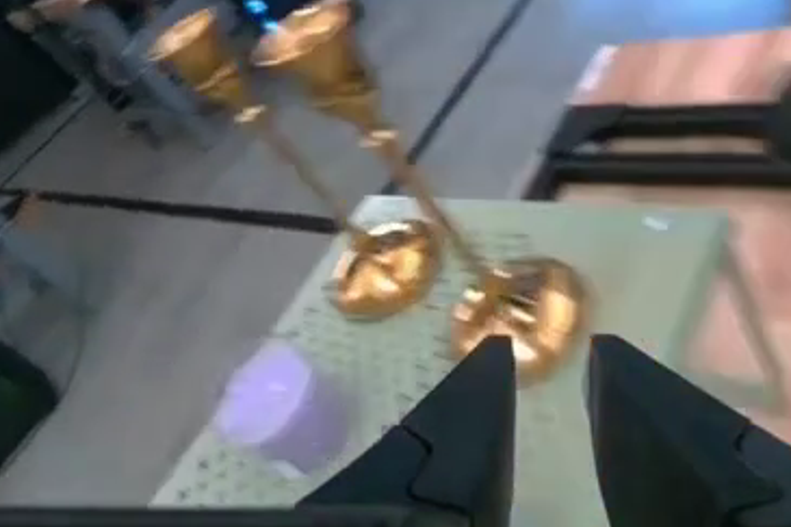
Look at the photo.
The true width of the purple candle holder is 4.1 centimeters.
The longest side of the purple candle holder is approximately 6.0 centimeters.
Along the camera's viewing axis, the purple candle holder is 30.3 centimeters out.
